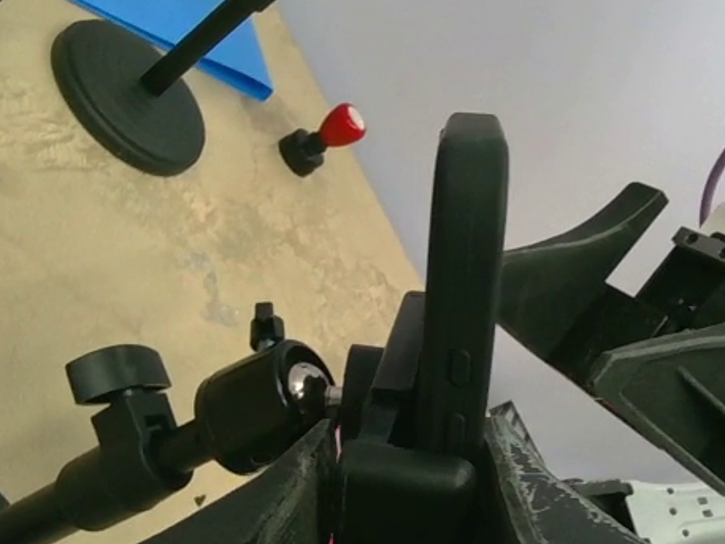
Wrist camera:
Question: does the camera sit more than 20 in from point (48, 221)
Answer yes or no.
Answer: No.

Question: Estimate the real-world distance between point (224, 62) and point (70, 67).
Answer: roughly 7 in

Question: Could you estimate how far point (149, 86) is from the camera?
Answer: That's 19 in.

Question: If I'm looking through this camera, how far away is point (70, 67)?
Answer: Approximately 18 in.

